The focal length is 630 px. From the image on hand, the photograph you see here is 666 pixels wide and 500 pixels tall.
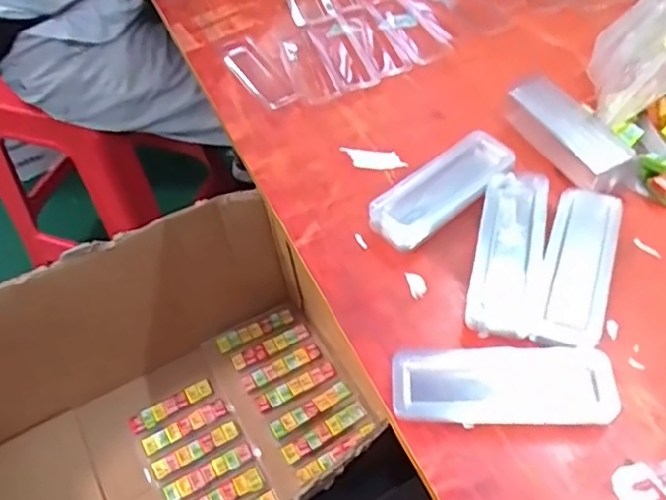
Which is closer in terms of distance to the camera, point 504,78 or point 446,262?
point 446,262

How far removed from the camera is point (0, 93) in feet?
3.17

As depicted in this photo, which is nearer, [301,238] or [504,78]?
[301,238]

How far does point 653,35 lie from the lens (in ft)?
1.94

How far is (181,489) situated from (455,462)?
21.06 inches

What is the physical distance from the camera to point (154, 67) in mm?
968

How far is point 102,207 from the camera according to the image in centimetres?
139.9

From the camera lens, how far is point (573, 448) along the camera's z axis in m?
0.40

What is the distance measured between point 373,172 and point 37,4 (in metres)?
0.51

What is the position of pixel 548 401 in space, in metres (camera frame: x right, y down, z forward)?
(0.139, 0.098, 0.406)

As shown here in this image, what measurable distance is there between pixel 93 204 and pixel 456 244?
1076mm

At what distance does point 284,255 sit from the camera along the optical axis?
0.90 m

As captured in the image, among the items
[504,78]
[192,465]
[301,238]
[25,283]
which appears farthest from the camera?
[192,465]

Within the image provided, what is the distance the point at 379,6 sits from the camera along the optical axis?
76.0 cm

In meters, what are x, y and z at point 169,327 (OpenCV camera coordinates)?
(-0.230, 0.109, 0.883)

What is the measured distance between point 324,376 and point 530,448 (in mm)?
533

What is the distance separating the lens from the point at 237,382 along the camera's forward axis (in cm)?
91.6

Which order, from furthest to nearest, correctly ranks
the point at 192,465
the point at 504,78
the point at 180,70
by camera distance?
the point at 180,70, the point at 192,465, the point at 504,78

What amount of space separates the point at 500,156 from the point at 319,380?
48.0cm

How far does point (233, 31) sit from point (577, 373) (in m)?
0.57

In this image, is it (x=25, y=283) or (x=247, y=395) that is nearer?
(x=25, y=283)

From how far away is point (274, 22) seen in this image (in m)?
0.77

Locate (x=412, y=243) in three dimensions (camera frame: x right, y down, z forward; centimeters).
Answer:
(6.6, -0.5, 51.8)
